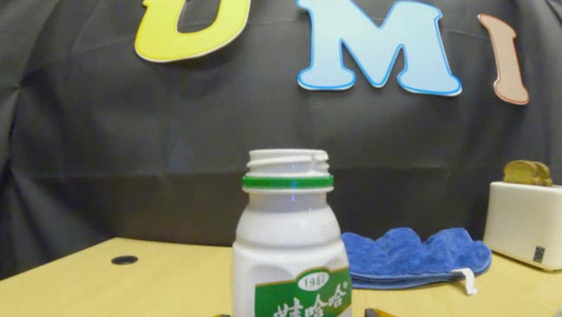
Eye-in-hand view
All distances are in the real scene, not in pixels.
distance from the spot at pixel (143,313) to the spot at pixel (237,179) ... 36 cm.
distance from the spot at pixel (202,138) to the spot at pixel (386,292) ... 49 cm.
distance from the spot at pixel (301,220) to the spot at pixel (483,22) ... 91 cm.
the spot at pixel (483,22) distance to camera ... 57 cm.
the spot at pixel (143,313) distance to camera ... 27 cm.
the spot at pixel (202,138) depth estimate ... 59 cm.
